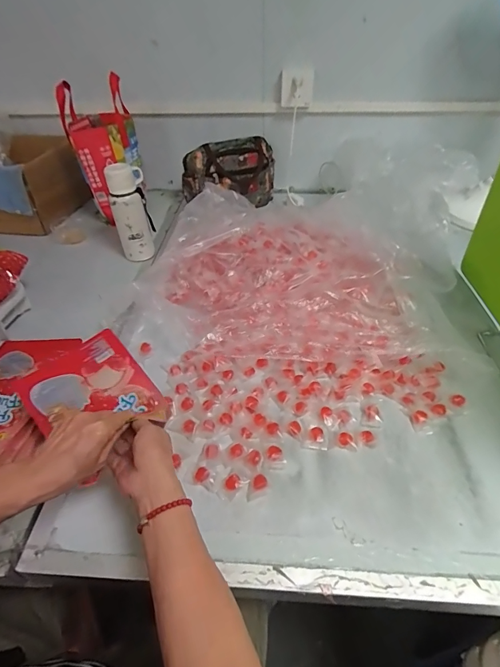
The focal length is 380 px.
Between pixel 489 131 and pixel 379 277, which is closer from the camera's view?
pixel 379 277

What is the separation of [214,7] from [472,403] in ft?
3.220

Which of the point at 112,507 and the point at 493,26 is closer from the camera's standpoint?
the point at 112,507

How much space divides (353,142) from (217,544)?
1126mm

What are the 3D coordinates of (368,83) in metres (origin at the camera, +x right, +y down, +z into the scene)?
(0.452, -0.957, 1.455)

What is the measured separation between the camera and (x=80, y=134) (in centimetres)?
95.0

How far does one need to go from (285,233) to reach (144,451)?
2.045 ft

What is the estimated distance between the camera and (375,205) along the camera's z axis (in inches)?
41.04

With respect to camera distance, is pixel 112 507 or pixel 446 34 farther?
pixel 446 34

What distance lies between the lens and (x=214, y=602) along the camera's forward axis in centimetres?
31.7

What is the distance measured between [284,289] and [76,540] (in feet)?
1.752

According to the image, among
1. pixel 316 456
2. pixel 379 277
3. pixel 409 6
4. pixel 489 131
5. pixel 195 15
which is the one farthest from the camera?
pixel 409 6

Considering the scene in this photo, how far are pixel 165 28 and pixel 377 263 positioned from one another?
69.7 centimetres

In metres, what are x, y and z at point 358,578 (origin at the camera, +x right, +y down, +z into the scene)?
(0.127, 0.287, 0.447)

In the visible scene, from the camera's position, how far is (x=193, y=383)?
2.154 feet

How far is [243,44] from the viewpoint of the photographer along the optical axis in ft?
3.520

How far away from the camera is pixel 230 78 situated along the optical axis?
1.165 meters

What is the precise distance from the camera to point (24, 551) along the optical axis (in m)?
0.472

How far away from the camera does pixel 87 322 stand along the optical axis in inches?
33.26

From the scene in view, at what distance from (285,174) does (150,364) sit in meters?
0.828

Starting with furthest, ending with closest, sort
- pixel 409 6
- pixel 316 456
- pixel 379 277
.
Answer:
pixel 409 6
pixel 379 277
pixel 316 456

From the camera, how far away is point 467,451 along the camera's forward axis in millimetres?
571

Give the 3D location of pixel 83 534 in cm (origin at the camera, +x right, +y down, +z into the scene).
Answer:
(-21.6, 26.0, 49.3)
